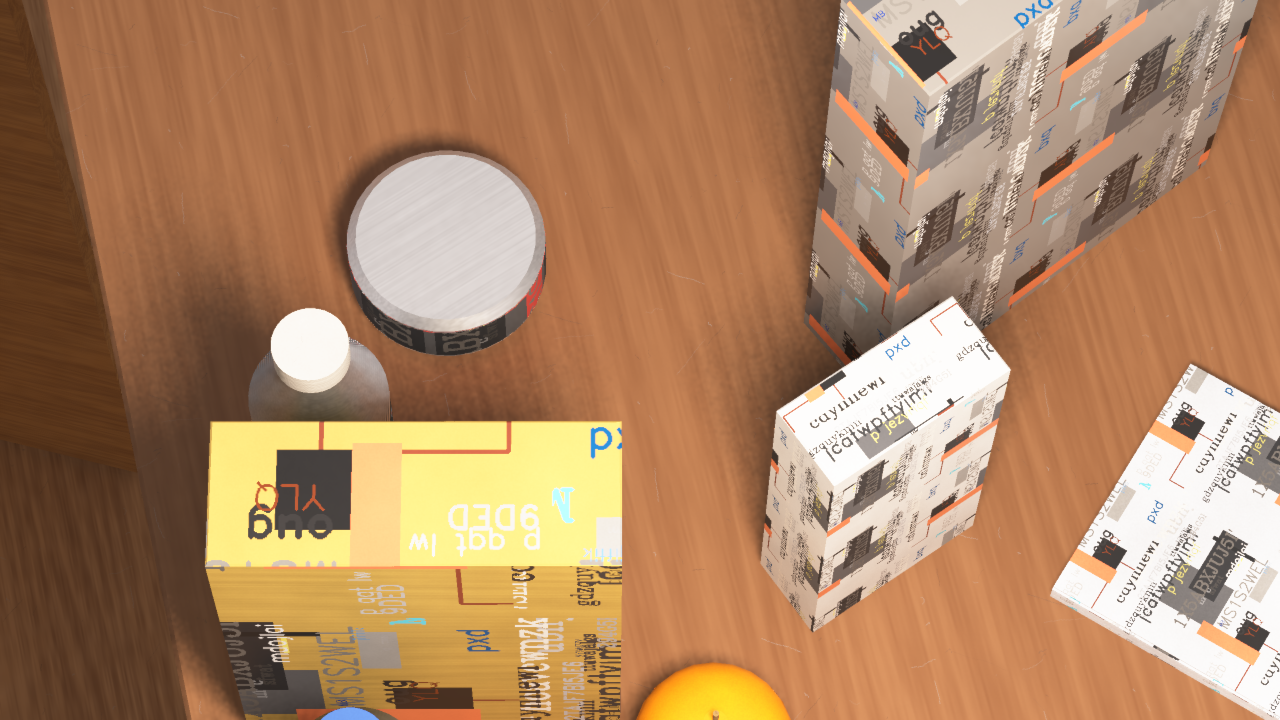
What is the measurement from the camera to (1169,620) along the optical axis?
5.625 ft

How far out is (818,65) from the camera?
182.3cm

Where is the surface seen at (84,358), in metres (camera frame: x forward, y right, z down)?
(2.576, -0.349, -0.001)

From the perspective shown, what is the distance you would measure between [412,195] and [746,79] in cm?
16.6

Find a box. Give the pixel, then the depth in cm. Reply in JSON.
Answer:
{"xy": [419, 567], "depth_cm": 152.2}

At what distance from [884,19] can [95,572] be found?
1.345 metres

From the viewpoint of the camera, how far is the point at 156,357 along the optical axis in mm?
1767

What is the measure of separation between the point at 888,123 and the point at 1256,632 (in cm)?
31.7

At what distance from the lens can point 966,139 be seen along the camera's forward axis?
60.94 inches

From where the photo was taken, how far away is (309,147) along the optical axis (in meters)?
1.805

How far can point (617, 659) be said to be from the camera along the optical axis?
1.624m

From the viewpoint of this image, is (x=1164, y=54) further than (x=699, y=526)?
No

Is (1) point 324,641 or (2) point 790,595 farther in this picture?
(2) point 790,595

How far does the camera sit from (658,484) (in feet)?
5.729

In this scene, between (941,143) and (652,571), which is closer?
(941,143)

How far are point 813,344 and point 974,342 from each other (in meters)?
0.197

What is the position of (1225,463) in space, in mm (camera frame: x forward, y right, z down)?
(1742, 248, 44)

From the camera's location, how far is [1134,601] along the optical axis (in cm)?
171.8
